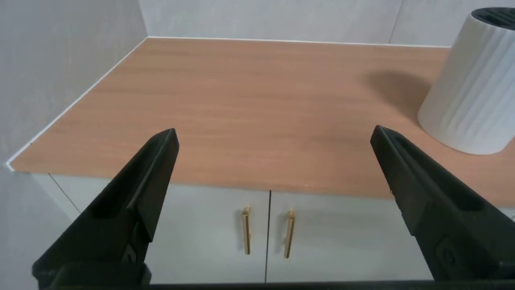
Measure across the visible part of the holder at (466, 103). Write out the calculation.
Physical size ≈ 21.3 cm
Endpoints: (466, 18), (466, 152)
Size in the image = 152 − 18 = 134 px
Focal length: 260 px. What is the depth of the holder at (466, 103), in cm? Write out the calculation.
Depth = focal length × physical size / size in the image = 260 × 21.3 / 134 = 41.3 cm
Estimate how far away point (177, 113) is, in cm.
51.2
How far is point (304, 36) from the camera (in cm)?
80.1
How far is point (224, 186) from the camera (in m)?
0.38
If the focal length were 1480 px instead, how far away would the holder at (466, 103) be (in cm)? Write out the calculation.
Depth = focal length × physical size / size in the image = 1480 × 21.3 / 134 = 235.3 cm
